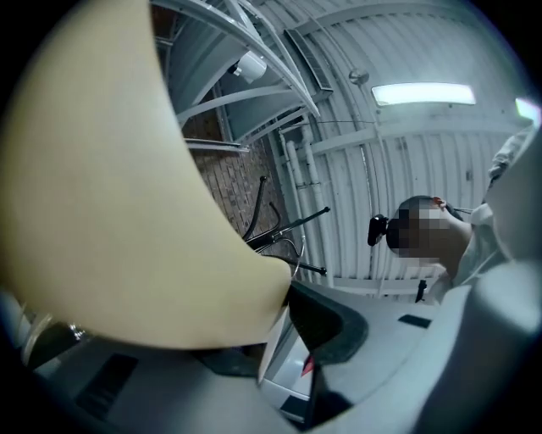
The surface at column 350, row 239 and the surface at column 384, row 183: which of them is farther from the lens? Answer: The surface at column 350, row 239, I'd say.
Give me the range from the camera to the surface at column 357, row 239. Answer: Roughly 1.5 meters.
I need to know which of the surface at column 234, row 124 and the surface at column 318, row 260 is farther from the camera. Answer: The surface at column 318, row 260, it's more distant.
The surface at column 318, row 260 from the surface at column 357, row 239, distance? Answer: Roughly 0.6 meters.
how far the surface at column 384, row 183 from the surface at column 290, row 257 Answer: About 1.4 meters.
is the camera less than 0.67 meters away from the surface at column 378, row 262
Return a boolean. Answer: False
